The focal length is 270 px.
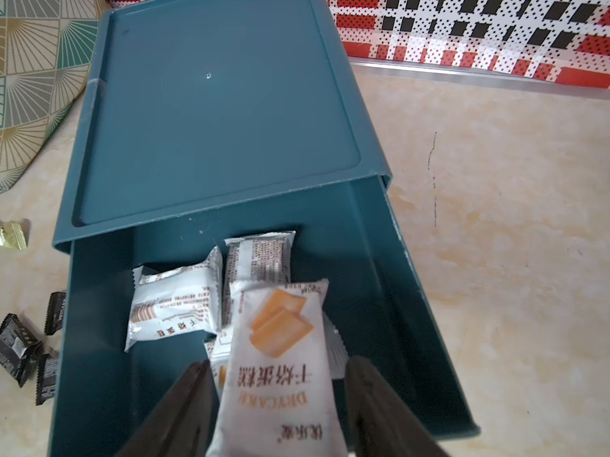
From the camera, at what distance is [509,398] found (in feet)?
0.991

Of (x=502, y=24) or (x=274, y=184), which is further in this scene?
(x=502, y=24)

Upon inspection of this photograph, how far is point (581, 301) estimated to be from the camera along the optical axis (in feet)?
1.102

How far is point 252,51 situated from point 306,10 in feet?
0.174

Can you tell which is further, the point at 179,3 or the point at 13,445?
the point at 13,445

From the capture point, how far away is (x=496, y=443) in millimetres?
288

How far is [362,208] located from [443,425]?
122 mm

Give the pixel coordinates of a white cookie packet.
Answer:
(276, 391)

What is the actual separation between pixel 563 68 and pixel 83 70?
827 mm

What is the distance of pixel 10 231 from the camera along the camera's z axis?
376mm

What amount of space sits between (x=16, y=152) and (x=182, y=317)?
0.516 m

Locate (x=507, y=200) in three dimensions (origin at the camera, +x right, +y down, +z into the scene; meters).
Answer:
(0.258, -0.034, 0.385)

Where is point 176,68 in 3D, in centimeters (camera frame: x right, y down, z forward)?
(-9.5, -10.9, 18.9)

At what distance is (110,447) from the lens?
142 millimetres

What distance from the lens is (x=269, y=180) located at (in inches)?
5.88

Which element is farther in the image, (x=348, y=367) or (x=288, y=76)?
(x=288, y=76)

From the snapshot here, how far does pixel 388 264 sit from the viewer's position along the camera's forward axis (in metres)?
0.170

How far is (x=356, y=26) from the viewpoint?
0.497m
